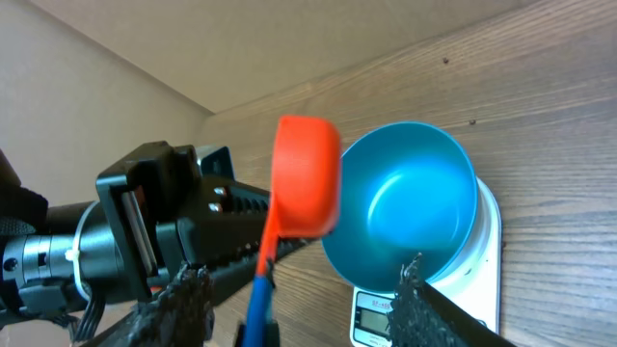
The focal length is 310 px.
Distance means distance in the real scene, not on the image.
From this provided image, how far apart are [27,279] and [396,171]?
327mm

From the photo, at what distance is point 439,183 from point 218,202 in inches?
9.82

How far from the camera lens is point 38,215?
0.505 feet

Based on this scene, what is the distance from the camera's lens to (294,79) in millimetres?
675

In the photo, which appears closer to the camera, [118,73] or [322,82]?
[322,82]

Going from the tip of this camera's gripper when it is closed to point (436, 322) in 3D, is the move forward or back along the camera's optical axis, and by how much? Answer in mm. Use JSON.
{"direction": "back", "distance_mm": 26}

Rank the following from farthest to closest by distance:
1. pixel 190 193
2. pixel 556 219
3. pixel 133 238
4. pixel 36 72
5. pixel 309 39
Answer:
1. pixel 36 72
2. pixel 309 39
3. pixel 556 219
4. pixel 190 193
5. pixel 133 238

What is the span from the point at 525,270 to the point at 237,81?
657 mm

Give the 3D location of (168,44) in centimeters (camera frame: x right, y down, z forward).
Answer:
(-29.7, -27.4, 66.9)

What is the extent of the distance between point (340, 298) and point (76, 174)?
0.728m

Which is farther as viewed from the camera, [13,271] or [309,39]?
[309,39]

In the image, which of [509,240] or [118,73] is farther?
[118,73]

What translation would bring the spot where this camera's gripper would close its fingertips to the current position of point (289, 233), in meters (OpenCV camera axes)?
(-0.008, -0.005, 0.057)

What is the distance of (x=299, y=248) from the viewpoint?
6.82 inches

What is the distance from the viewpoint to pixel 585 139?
0.292 meters

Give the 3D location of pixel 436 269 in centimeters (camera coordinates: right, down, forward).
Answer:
(12.3, 9.2, 29.4)

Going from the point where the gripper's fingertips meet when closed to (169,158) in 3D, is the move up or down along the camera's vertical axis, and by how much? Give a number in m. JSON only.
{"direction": "up", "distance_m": 0.042}

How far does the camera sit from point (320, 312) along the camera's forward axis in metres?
0.425

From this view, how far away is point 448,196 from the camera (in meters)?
0.319

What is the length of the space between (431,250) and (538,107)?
7.57 inches

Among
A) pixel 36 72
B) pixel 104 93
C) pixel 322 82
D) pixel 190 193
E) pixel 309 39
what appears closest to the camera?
pixel 190 193

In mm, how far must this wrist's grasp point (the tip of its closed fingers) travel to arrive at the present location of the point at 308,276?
387

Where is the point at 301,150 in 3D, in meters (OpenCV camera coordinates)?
(-0.002, -0.009, 0.139)

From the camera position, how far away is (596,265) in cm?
25.5

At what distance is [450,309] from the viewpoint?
0.069m

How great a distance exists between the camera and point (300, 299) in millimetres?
459

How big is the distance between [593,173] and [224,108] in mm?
820
